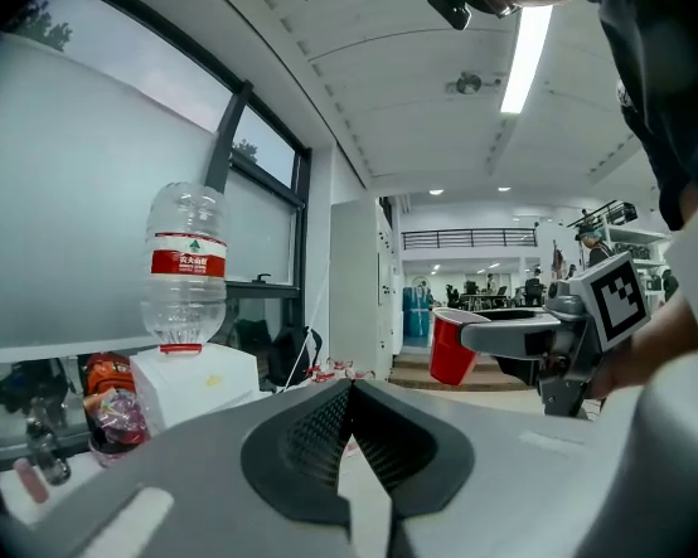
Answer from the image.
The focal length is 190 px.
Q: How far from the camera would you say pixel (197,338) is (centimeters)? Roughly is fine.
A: Looks like 38cm.
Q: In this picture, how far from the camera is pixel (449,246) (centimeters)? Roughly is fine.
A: The depth is 399cm.
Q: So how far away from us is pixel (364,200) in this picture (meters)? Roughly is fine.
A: Somewhere near 1.50m.
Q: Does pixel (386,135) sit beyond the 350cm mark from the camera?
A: Nope
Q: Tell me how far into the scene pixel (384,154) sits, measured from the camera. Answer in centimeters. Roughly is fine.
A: Its depth is about 218cm.
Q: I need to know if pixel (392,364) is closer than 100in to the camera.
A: Yep
